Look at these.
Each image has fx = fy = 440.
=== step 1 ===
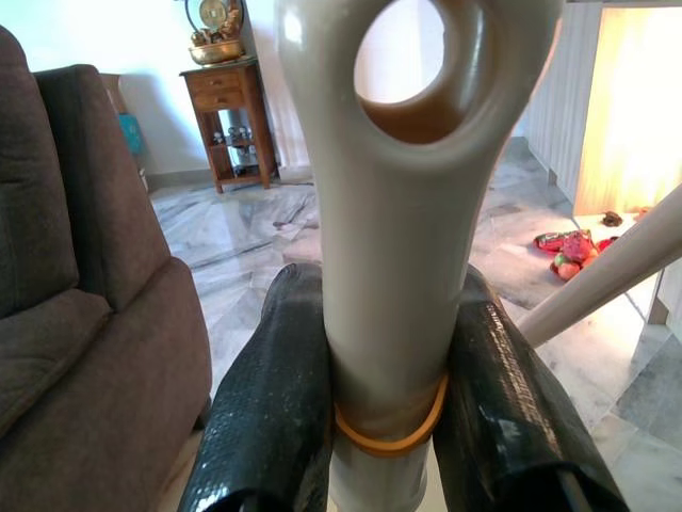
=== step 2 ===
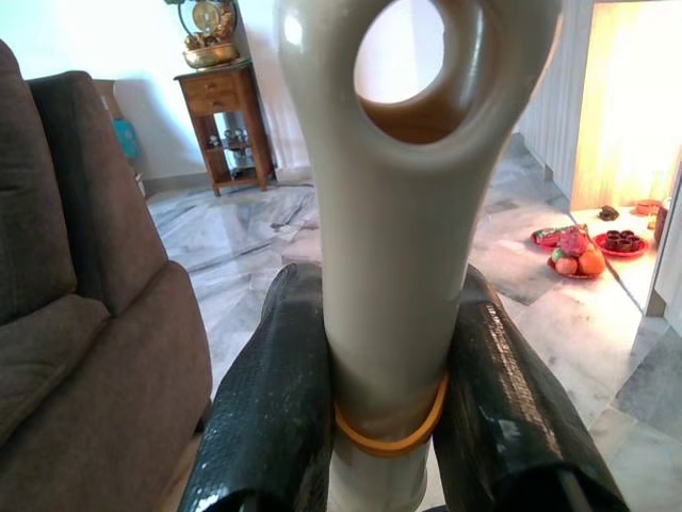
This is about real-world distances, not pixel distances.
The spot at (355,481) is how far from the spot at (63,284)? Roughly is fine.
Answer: Around 805 mm.
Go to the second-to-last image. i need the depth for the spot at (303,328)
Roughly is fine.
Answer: Depth: 68 mm.
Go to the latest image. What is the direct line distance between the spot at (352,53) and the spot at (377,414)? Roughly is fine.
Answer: Just about 57 mm.
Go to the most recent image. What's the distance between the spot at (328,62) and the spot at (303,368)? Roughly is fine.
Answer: About 47 mm.
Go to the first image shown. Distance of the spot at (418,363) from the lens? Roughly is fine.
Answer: 65 mm from the camera.
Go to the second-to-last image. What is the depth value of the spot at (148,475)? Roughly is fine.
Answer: Somewhere near 789 mm.
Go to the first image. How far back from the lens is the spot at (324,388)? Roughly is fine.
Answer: The depth is 61 mm.
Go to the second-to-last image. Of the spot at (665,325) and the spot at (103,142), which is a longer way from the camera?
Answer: The spot at (665,325) is more distant.
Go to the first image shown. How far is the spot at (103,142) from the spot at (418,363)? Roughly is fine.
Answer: I'd say 845 mm.
